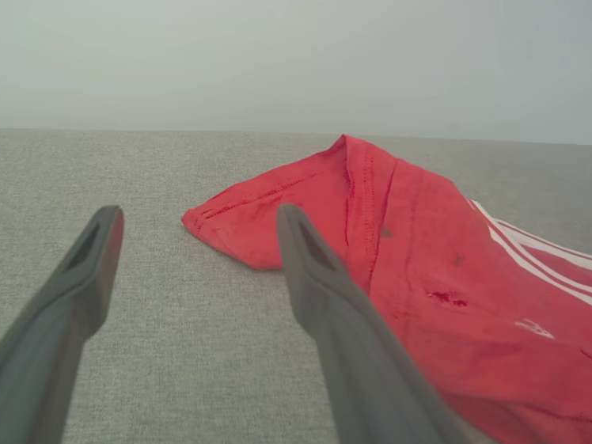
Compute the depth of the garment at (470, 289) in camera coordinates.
22.8 cm.

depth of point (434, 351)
20.7 cm.

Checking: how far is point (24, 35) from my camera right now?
45.6 cm.

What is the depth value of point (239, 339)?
22.2 cm.

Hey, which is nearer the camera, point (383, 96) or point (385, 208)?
Point (385, 208).

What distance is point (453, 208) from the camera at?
25.6 cm.

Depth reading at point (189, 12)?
49.7 cm.

